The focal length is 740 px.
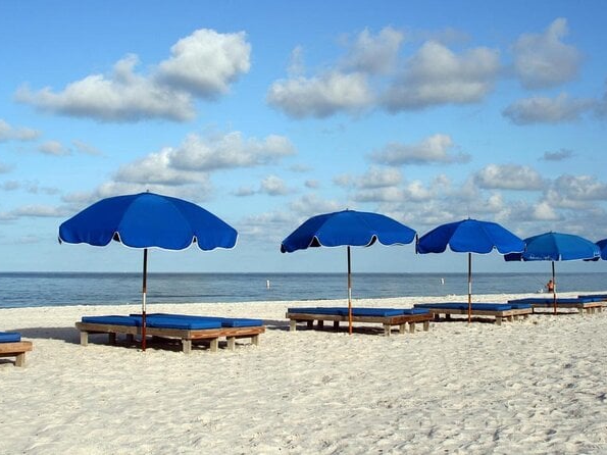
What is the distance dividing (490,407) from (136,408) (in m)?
3.43

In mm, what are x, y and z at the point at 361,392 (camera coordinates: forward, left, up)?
(8107, -636, -1803)

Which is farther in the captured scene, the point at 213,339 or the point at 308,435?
the point at 213,339

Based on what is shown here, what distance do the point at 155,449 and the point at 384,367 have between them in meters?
4.80

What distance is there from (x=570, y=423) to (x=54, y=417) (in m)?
4.57

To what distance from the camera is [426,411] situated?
6947 mm

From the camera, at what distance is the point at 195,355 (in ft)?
37.5

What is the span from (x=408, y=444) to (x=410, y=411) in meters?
1.29

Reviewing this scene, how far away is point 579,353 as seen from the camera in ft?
35.8

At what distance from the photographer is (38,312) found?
23.4 meters

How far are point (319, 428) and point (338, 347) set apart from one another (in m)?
6.05

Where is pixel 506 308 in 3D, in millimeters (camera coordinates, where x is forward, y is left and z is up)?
(16914, -4625, -1849)

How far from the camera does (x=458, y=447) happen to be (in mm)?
5584

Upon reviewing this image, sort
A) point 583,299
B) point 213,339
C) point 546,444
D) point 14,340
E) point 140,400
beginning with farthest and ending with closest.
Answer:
1. point 583,299
2. point 213,339
3. point 14,340
4. point 140,400
5. point 546,444

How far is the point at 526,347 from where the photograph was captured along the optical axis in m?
11.9

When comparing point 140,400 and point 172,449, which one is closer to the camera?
point 172,449

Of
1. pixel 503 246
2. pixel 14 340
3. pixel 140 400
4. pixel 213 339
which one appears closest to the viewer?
pixel 140 400

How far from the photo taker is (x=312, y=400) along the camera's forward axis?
7649 millimetres

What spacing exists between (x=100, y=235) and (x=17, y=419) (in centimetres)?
410

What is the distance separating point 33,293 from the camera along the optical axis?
54.9 meters

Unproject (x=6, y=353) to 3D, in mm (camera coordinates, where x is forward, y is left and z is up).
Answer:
(9609, 3865, -1641)

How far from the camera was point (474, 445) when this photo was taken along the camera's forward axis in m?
5.63

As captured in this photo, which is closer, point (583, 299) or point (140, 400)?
point (140, 400)
